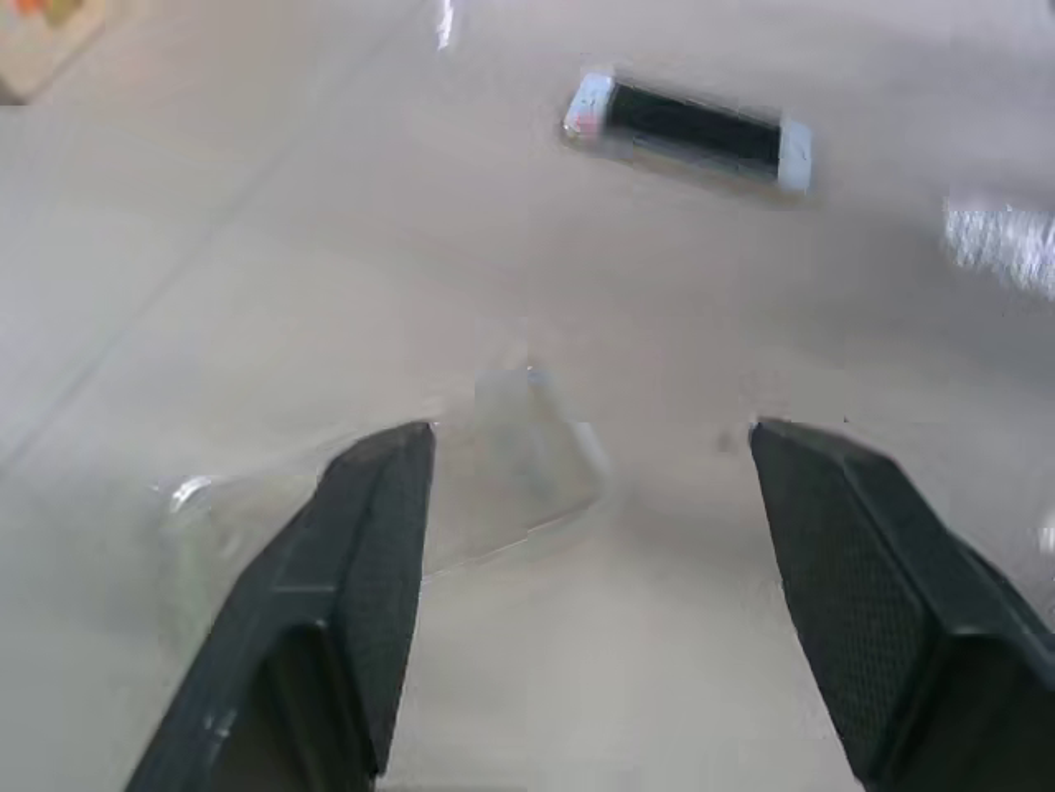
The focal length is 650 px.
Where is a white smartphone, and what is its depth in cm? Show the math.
Location: (755, 147)
Opposite edges: (572, 102), (810, 160)
Apparent size = sqrt((810 - 572)^2 + (160 - 102)^2) = 245 px
Physical size: about 11.4 cm
Depth = focal length * physical size / apparent size = 650 * 11.4 / 245 = 30.2 cm
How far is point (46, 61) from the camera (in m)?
0.281
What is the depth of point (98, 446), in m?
0.196
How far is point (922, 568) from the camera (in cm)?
6.2
